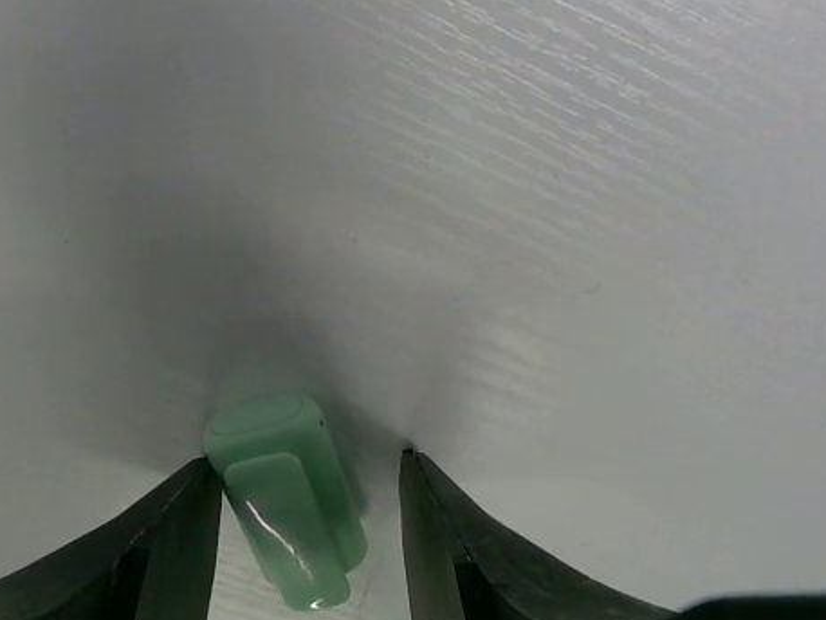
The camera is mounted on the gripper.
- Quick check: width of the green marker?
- approx. 2.1 cm
